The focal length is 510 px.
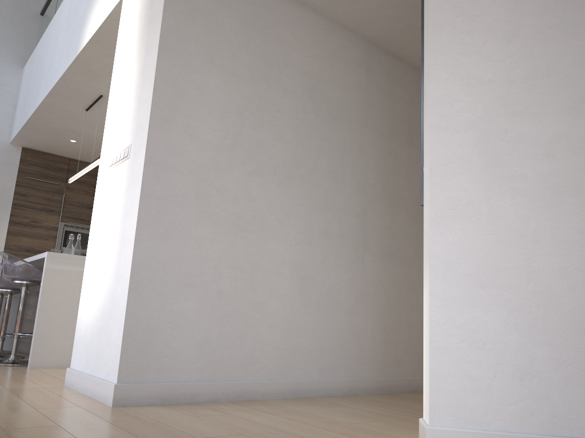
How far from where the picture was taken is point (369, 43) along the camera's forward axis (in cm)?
374

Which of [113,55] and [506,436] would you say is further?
[113,55]

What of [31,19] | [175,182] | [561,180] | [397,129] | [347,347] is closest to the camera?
[561,180]

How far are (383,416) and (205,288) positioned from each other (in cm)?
108

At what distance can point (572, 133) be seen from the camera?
184 cm

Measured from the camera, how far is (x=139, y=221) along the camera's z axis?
2.47 metres

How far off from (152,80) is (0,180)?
4.80 m

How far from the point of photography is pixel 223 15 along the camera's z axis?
9.67 feet

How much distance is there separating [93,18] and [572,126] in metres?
3.55

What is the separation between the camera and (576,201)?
179cm

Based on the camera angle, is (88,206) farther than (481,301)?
Yes

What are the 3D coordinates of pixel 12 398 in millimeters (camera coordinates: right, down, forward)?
(-1286, 827, 2325)

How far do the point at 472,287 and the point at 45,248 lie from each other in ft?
20.3

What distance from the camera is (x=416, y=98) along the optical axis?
158 inches

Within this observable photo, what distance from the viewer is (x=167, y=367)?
2.46 meters

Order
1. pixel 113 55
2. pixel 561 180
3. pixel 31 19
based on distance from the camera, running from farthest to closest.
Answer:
pixel 31 19 → pixel 113 55 → pixel 561 180

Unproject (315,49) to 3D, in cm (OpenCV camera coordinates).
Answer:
(15, -113, 338)

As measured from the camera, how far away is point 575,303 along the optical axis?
1719 millimetres

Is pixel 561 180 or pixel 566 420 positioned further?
pixel 561 180

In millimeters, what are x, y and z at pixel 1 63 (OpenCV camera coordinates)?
(-3782, -2030, 6583)

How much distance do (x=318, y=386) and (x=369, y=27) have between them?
2.46 m

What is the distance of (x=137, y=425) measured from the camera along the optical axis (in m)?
1.91

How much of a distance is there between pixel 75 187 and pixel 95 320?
4.80 m
